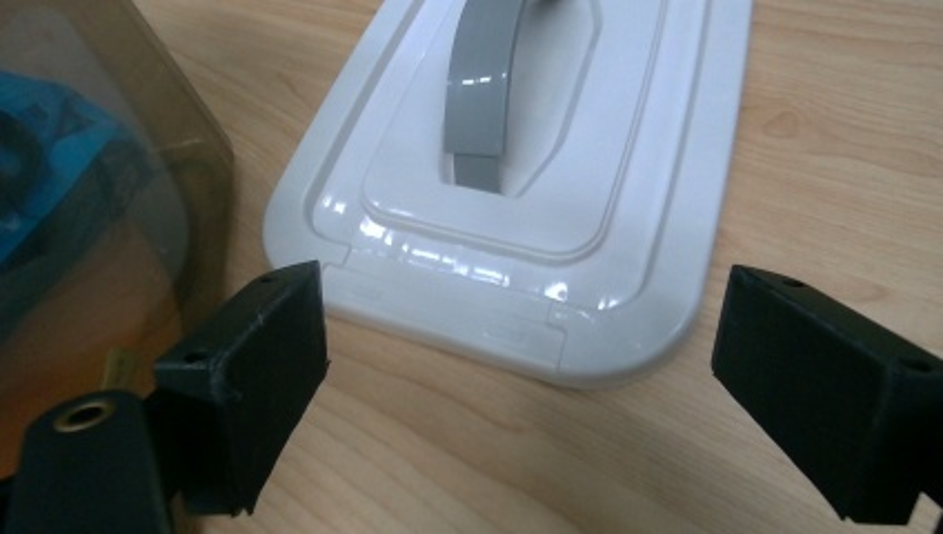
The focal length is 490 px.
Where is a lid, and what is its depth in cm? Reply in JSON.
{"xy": [579, 190], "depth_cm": 18.1}
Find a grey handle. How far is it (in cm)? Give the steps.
Location: (485, 76)
Opposite edges: (448, 89), (508, 96)
Span in the image = sqrt((508 - 448)^2 + (96 - 89)^2) = 60 px
Actual span ≈ 2.2 cm
Distance = focal length * actual span / span in the image = 490 * 2.2 / 60 = 18.0 cm
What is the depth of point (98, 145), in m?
0.143
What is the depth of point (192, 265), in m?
0.191
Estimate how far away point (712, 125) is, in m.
0.184
